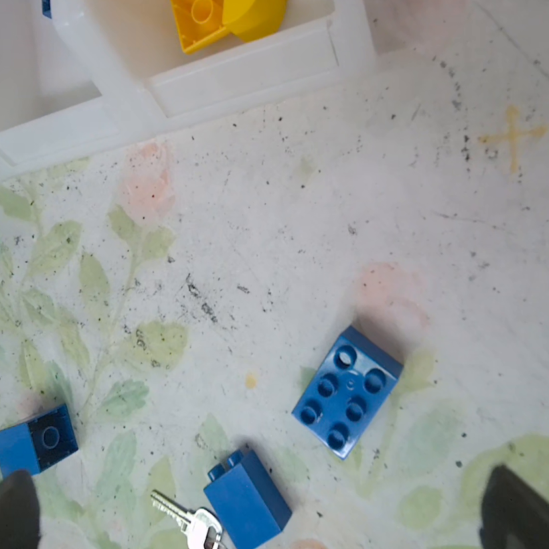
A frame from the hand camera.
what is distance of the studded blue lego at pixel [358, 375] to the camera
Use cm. 21
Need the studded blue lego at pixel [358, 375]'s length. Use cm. 5
